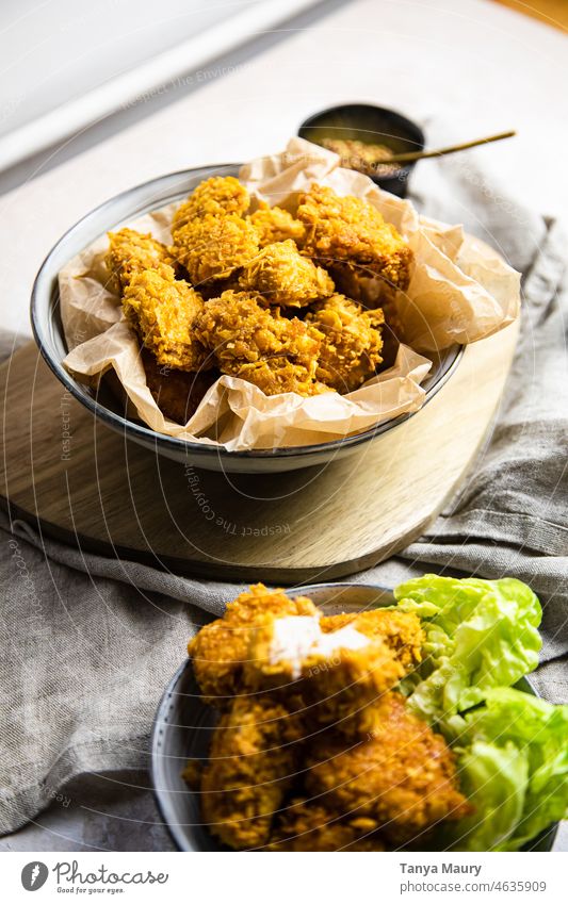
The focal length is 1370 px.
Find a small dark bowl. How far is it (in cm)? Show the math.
Position in the image: (198, 727)
Opposite edges: (153, 772), (528, 679)
Span in the image = √((528 - 153)² + (772 - 679)²) = 386 px
Actual span ≈ 17.3 cm
Depth = focal length · actual span / span in the image = 1370 · 17.3 / 386 = 61.4 cm
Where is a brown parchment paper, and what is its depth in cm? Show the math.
Position in the image: (293, 420)
Opposite edges: (63, 362), (517, 282)
Span in the image = √((517 - 63)² + (362 - 282)²) = 461 px
Actual span ≈ 24.7 cm
Depth = focal length · actual span / span in the image = 1370 · 24.7 / 461 = 73.4 cm
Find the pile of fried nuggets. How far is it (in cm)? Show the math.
Position in the image: (259, 294)
Opposite edges: (123, 309), (408, 275)
Span in the image = √((408 - 123)² + (309 - 275)²) = 287 px
Actual span ≈ 15.0 cm
Depth = focal length · actual span / span in the image = 1370 · 15.0 / 287 = 71.6 cm
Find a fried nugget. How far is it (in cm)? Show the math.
Position in the image: (324, 669)
Opposite edges: (252, 645), (388, 690)
Span in the image = √((388 - 252)² + (690 - 645)²) = 143 px
Actual span ≈ 6.2 cm
Depth = focal length · actual span / span in the image = 1370 · 6.2 / 143 = 59.4 cm
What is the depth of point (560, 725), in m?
0.61
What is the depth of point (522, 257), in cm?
91.2
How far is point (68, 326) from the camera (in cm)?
74.4
